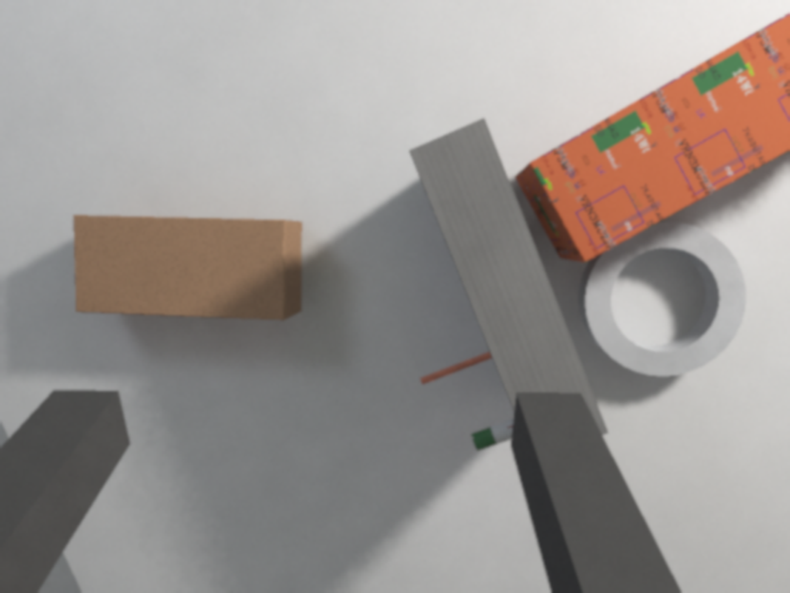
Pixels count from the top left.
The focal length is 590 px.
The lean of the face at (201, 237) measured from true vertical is 90°.
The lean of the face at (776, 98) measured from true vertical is 90°.
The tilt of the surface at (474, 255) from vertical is 90°.
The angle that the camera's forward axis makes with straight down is 8°.
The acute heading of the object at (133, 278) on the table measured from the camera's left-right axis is 1°.
